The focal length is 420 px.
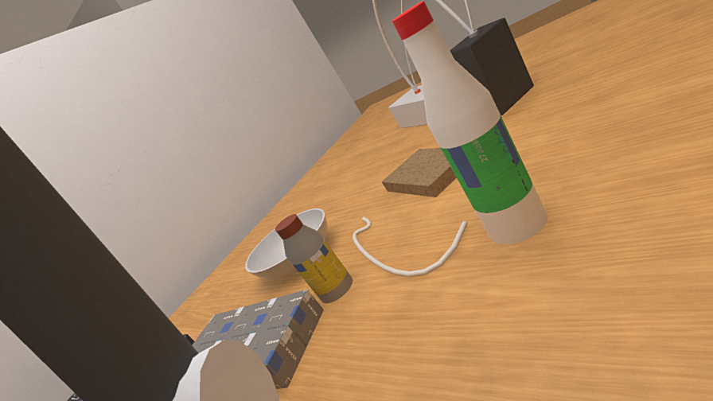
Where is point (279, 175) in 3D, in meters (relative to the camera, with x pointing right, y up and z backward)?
(-0.200, 0.065, -1.085)

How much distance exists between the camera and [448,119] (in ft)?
1.16

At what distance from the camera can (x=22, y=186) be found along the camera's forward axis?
195 mm

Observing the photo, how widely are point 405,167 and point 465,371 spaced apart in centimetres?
39.4

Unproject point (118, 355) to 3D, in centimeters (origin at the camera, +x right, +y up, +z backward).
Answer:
(-11.7, -7.6, -20.5)

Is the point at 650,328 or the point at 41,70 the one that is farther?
the point at 41,70

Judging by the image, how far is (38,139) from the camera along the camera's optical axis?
714mm

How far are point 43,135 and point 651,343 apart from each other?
88.2 centimetres

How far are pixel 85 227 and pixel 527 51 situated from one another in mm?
902

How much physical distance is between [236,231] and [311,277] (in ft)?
1.74

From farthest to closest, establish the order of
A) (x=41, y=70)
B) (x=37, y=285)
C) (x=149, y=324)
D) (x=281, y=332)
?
(x=41, y=70), (x=281, y=332), (x=149, y=324), (x=37, y=285)

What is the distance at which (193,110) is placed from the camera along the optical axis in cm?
94.0

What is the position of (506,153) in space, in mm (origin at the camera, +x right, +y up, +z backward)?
(132, 41, -365)

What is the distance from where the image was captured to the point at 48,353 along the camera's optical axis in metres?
0.20

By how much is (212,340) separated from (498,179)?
37.7cm

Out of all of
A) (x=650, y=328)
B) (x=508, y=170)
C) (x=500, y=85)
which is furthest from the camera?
(x=500, y=85)

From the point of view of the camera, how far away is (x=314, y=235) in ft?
1.57

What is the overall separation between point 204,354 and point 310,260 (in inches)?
9.53

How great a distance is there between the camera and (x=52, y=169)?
0.72m

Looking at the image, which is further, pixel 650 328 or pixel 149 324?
pixel 650 328

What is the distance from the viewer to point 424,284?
425 millimetres

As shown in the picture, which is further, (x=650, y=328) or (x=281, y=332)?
(x=281, y=332)

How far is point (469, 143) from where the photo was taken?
35.7cm
